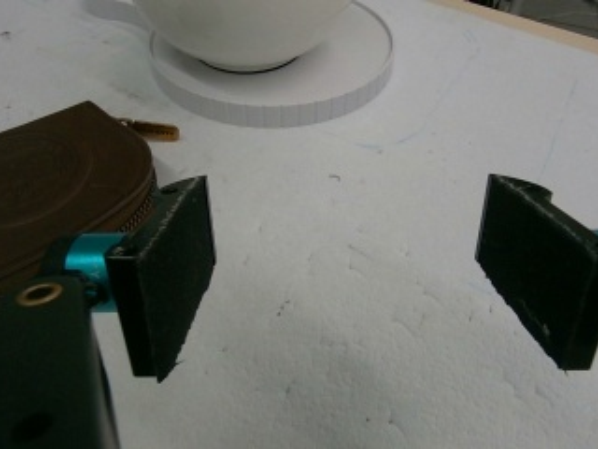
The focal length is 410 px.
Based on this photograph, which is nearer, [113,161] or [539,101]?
[113,161]

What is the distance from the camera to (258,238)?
7.41 inches

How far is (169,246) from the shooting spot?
85mm

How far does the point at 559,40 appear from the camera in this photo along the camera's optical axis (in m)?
0.313

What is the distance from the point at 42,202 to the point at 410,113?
0.200 m

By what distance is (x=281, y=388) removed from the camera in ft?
0.482

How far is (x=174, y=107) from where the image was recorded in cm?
25.0

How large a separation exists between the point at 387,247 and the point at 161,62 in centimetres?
18.4

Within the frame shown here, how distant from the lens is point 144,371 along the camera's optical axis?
79mm

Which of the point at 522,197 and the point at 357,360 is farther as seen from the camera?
the point at 357,360

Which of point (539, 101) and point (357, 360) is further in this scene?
point (539, 101)

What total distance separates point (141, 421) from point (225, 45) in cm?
18.0

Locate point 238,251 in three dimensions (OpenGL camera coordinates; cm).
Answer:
(-2.7, -1.2, -18.4)

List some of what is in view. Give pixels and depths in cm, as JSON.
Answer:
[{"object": "pouch", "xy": [21, 206], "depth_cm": 16.5}]

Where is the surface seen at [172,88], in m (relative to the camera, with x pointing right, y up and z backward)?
(-0.076, 0.082, -0.249)

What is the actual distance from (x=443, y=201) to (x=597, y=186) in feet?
0.285

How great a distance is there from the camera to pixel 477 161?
0.222 metres

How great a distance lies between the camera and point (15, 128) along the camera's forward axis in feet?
0.643
